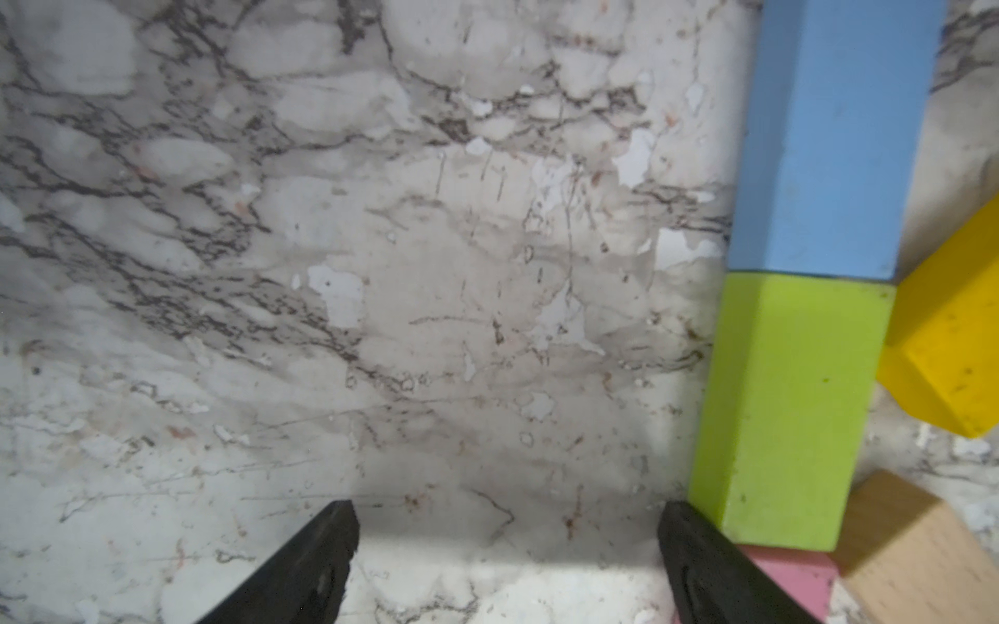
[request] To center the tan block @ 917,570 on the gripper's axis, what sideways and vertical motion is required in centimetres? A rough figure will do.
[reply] 11 to the right / 1 down
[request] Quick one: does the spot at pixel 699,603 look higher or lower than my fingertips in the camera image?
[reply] lower
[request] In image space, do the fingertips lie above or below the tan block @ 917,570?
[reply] above
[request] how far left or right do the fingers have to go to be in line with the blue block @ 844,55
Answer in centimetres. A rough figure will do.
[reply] 7 to the right
